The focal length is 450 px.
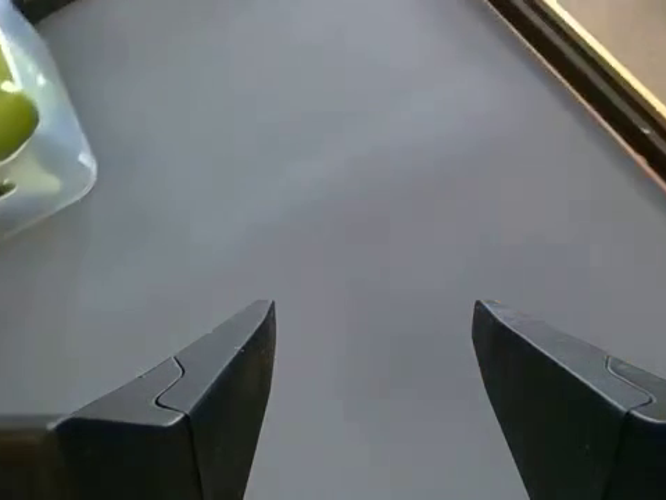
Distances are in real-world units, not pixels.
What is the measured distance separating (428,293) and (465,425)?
0.09 m

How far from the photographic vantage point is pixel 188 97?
15.42 inches

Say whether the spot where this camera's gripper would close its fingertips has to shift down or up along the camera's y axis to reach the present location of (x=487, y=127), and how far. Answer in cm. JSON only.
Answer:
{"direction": "up", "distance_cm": 11.3}

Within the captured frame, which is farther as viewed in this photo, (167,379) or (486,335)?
(486,335)

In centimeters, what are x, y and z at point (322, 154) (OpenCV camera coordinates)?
(-0.8, -7.5, 35.7)

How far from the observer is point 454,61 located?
36.2 centimetres

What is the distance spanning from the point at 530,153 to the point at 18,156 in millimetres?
362

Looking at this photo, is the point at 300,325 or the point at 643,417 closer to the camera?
the point at 643,417

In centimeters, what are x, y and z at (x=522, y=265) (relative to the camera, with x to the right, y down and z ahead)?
(13.3, 1.1, 31.1)

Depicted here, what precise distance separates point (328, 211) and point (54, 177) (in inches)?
8.15

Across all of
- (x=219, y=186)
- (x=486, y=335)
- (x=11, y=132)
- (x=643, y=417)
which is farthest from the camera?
(x=219, y=186)

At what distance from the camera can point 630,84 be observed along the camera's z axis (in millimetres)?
321

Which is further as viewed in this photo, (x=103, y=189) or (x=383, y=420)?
(x=103, y=189)

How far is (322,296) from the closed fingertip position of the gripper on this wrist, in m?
0.22

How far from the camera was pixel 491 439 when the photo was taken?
0.29 m

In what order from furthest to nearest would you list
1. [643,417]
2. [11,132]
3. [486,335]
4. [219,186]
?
[219,186], [11,132], [486,335], [643,417]

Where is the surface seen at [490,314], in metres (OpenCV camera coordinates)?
(0.034, 0.014, 0.095)

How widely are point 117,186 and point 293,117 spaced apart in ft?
0.52

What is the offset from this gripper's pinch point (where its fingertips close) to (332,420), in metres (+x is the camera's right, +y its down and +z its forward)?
(-0.014, 0.096, 0.193)

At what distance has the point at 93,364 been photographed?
336mm

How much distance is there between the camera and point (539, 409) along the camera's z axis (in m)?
0.08

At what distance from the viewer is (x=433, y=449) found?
0.949 feet

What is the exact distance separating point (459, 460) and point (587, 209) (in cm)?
19.5

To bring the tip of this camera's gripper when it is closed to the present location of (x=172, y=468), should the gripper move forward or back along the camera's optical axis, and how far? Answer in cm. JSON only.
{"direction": "back", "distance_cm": 5.3}

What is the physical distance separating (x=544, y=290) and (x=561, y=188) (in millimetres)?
78

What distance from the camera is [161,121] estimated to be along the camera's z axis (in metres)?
0.39

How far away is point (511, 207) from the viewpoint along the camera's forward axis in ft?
1.06
